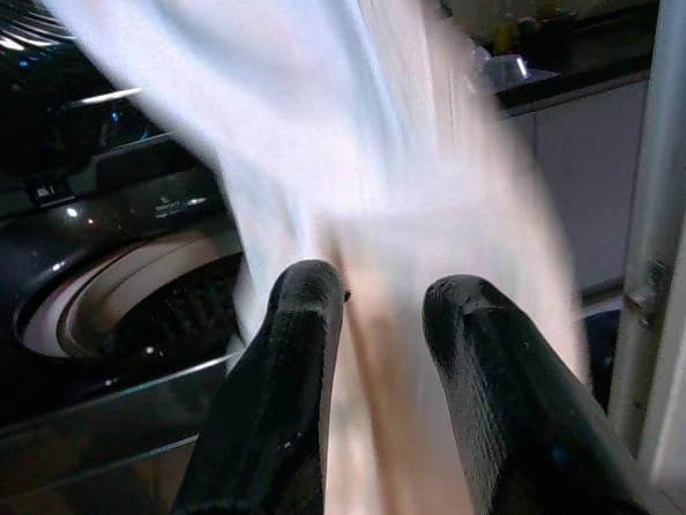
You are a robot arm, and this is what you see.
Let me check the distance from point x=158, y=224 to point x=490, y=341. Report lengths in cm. 71 cm
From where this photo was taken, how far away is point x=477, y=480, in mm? 71 mm
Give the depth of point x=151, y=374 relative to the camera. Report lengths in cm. 34 cm
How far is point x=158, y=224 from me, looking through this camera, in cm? 71 cm
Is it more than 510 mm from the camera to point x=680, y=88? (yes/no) no
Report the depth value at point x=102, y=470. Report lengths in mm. 358 mm
